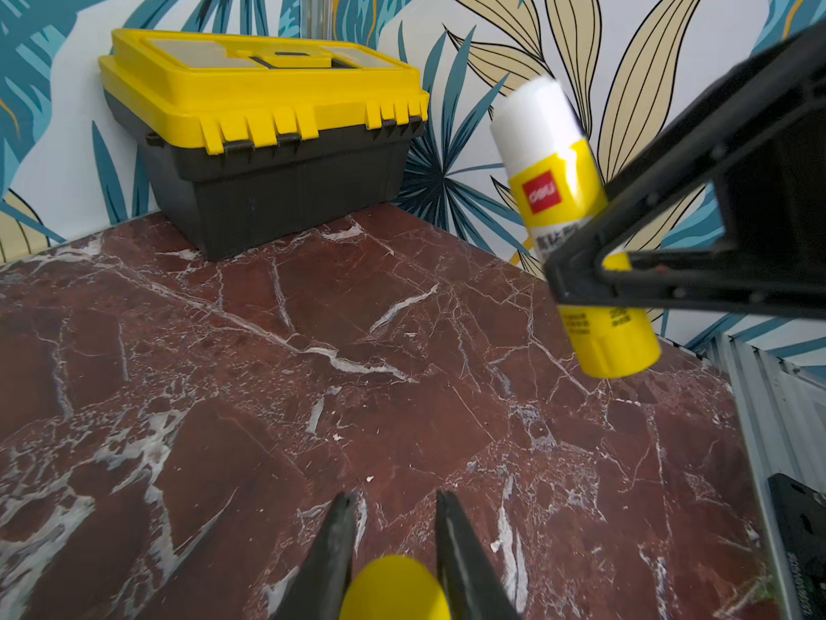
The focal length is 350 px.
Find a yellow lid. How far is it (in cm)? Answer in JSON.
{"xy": [213, 89], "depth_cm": 29.8}
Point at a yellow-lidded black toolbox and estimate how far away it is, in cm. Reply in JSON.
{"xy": [272, 127], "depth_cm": 33.8}
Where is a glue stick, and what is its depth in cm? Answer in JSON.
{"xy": [540, 140], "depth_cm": 10.6}
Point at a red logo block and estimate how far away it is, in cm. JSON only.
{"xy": [540, 190], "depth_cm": 10.9}
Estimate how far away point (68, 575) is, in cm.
19.8
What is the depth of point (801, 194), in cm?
8.9
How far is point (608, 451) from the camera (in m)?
0.326
